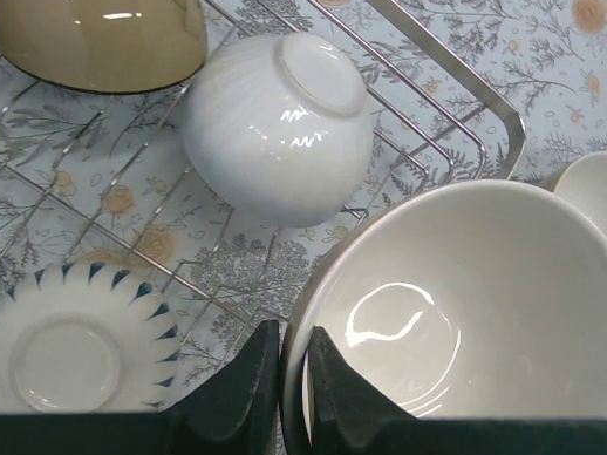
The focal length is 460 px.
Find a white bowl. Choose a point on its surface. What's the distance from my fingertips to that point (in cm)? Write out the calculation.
Where the fingertips would meet: at (293, 335), depth ≈ 14.9 cm
White bowl: at (277, 128), depth ≈ 22.9 cm
Ahead = object depth − fingertip depth = 22.9 − 14.9 = 8.0 cm
Right of the fingertips ≈ -0.9 cm
Down from the fingertips ≈ -9.3 cm
Distance = √(ahead² + right² + down²) = √(8.0² + (-0.9)² + (-9.3)²) = 12.3 cm
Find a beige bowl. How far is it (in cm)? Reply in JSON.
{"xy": [110, 43], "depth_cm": 21.7}
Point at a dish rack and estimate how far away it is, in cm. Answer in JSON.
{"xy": [240, 255], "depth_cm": 33.9}
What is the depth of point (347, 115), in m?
0.24
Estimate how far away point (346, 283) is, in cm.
15.8
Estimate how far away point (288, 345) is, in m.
0.12
